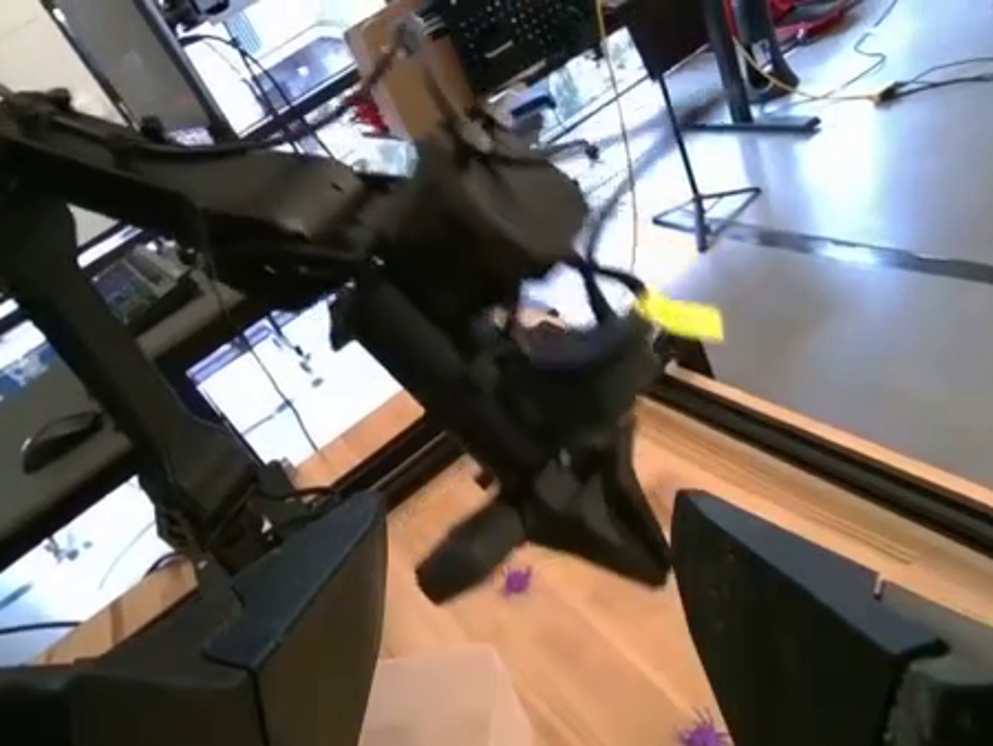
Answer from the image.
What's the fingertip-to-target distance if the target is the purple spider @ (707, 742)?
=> 13.8 inches.
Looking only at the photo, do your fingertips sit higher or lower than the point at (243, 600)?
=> Higher.
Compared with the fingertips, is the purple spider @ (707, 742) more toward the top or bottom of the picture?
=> Bottom.
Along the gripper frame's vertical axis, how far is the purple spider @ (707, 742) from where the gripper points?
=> Down by 10.3 inches.
